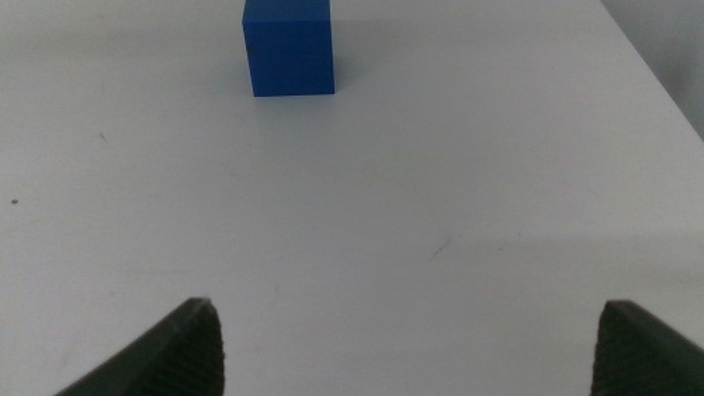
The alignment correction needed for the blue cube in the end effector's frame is 6 centimetres to the left and 3 centimetres up.
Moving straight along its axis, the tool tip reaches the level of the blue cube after 29 centimetres.
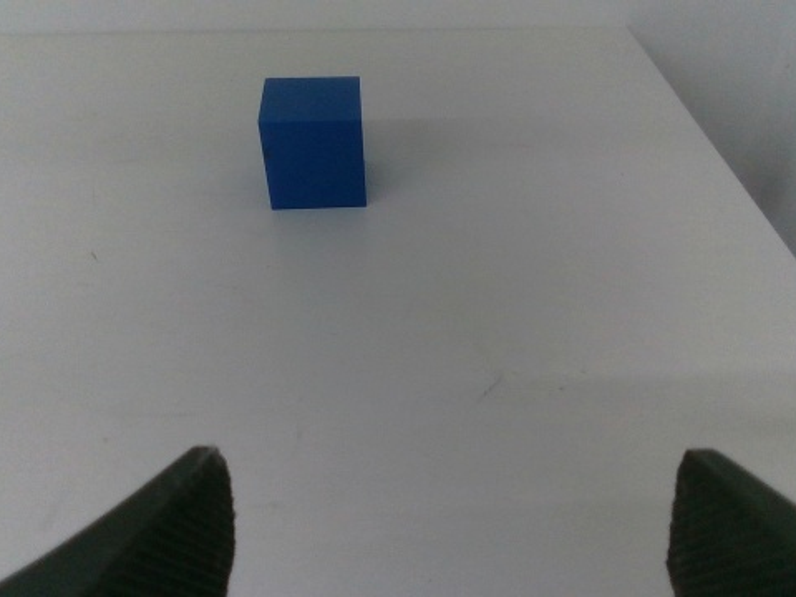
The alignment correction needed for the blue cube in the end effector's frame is 6 centimetres to the left and 3 centimetres up.
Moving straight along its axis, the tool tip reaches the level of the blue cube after 29 centimetres.
